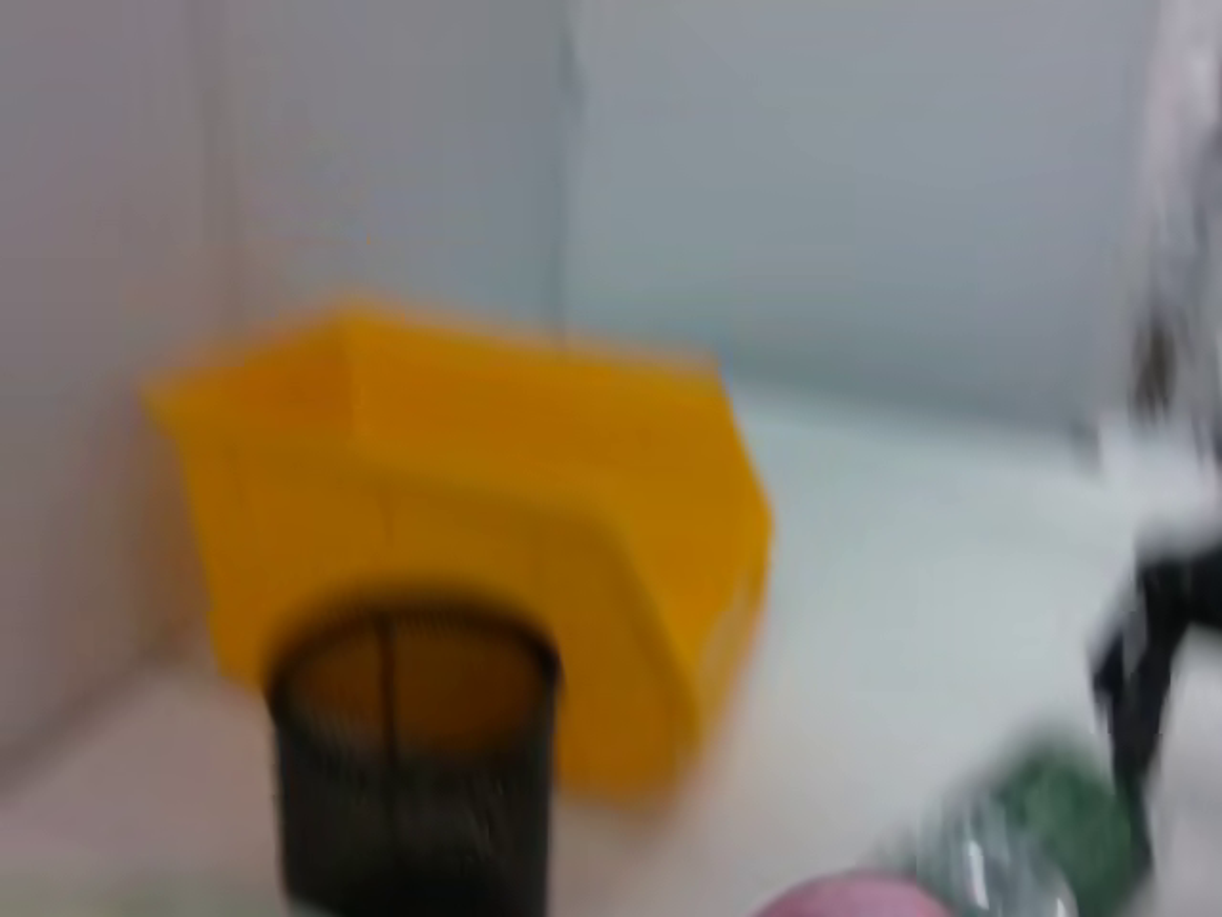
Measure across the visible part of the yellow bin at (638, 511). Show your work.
Actual span ≈ 23.6 cm
Opposite edges: (191, 505), (760, 599)
Apparent span = √((760 - 191)² + (599 - 505)²) = 577 px
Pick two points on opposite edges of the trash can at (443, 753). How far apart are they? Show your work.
Actual span ≈ 7.1 cm
Opposite edges: (277, 753), (550, 753)
Apparent span = 550 - 277 = 273 px
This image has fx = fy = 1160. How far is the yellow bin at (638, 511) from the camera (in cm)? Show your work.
Depth = focal length · actual span / apparent span = 1160 · 23.6 / 577 = 47.4 cm
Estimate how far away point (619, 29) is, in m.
0.813
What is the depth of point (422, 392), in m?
0.540
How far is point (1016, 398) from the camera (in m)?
0.885
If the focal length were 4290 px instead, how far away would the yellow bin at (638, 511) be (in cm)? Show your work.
Depth = focal length · actual span / apparent span = 4290 · 23.6 / 577 = 175.5 cm
